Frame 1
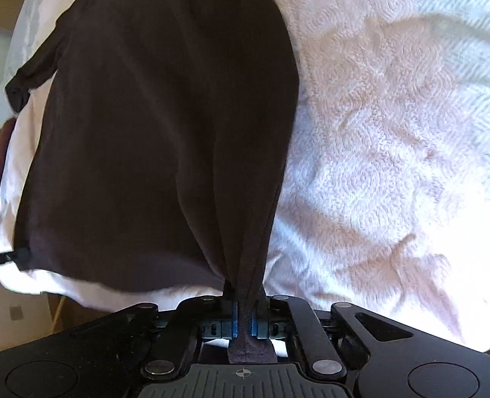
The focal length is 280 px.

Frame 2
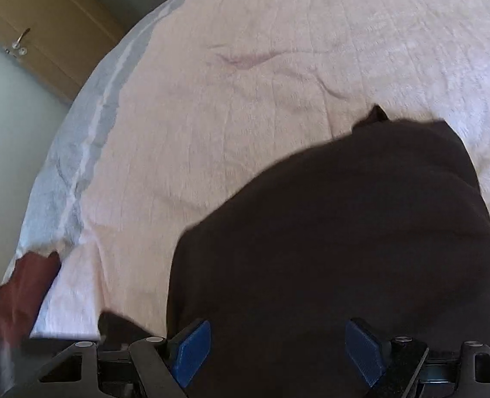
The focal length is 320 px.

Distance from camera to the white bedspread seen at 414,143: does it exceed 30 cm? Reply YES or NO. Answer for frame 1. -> NO
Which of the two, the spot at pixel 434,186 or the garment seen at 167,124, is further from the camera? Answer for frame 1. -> garment seen at 167,124
